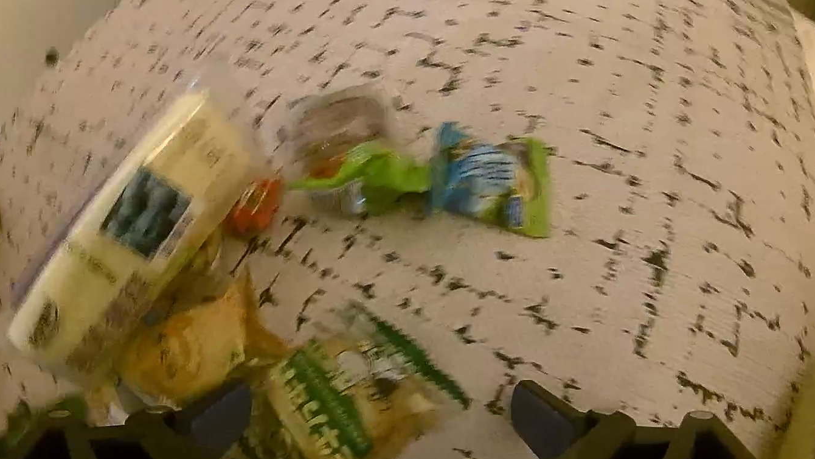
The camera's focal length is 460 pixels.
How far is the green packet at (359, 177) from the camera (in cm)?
19.3
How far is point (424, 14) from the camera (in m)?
0.252
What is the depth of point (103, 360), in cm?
14.8
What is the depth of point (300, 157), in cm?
20.5
